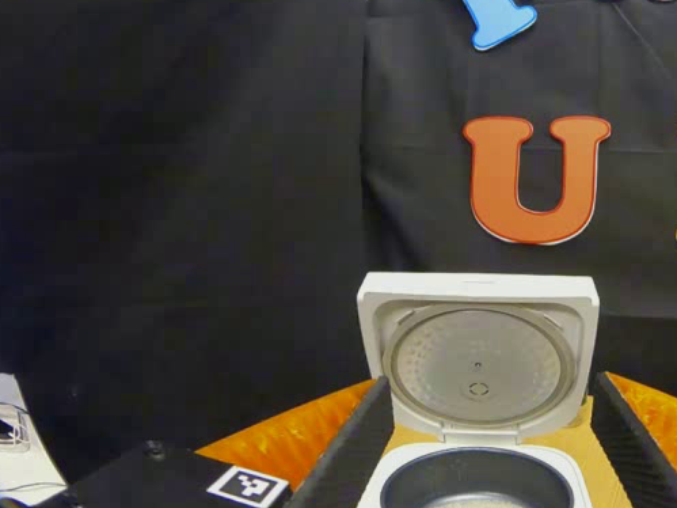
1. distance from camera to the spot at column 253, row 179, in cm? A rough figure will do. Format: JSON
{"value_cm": 85}
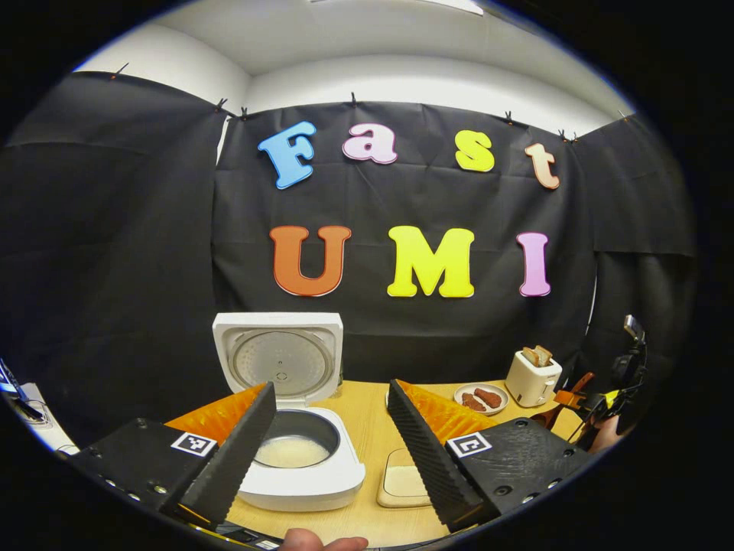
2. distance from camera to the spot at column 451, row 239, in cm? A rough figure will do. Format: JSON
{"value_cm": 85}
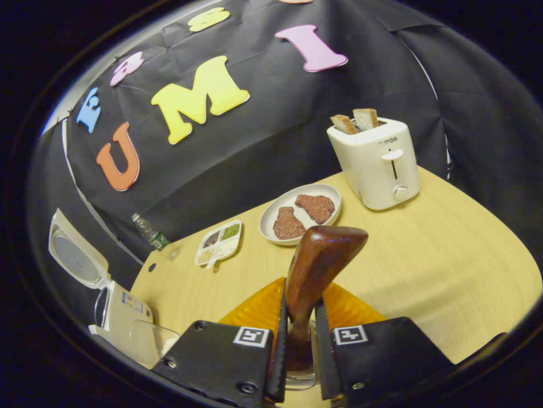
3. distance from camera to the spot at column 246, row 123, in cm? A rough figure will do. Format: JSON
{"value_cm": 55}
